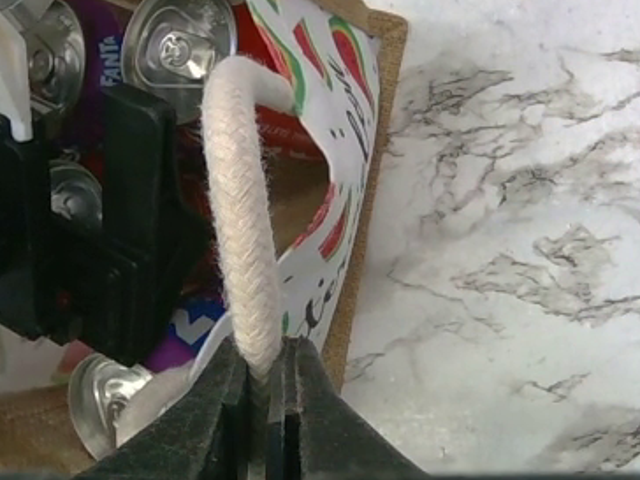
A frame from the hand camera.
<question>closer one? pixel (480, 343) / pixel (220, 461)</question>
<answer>Pixel (220, 461), I think.</answer>
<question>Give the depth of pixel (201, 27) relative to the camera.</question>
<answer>Roughly 24.9 cm.</answer>
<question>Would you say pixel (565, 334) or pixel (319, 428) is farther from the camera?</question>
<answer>Pixel (565, 334) is further away.</answer>
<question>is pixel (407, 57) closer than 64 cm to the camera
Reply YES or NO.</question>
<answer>YES</answer>
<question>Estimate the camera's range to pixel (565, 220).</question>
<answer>Somewhere near 32.0 cm.</answer>
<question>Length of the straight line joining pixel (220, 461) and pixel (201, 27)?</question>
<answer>Looks like 19.7 cm.</answer>
